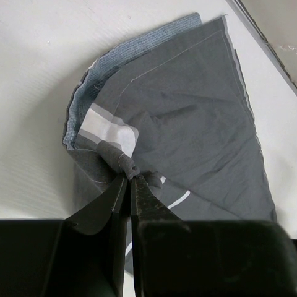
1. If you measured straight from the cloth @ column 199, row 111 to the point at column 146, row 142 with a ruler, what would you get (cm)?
Around 10.0cm.
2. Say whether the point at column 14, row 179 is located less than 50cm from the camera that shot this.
Yes.
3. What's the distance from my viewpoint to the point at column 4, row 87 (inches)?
Around 8.2in.
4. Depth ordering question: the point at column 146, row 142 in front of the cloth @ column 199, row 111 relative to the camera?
Yes.
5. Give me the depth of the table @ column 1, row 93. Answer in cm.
Around 20.8cm.
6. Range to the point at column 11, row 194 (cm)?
Around 21.4cm.
